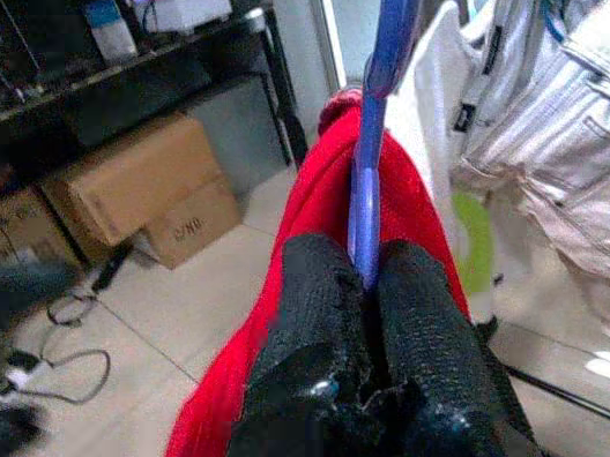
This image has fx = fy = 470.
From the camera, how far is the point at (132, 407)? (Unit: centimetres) approx. 113.7 cm
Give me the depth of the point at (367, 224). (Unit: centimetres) approx. 8.9 cm
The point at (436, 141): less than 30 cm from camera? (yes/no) no
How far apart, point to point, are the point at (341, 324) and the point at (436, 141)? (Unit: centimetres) approx. 46.4 cm
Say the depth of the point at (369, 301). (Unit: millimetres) approx. 80 mm
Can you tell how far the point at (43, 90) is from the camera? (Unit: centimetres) approx. 126.2 cm
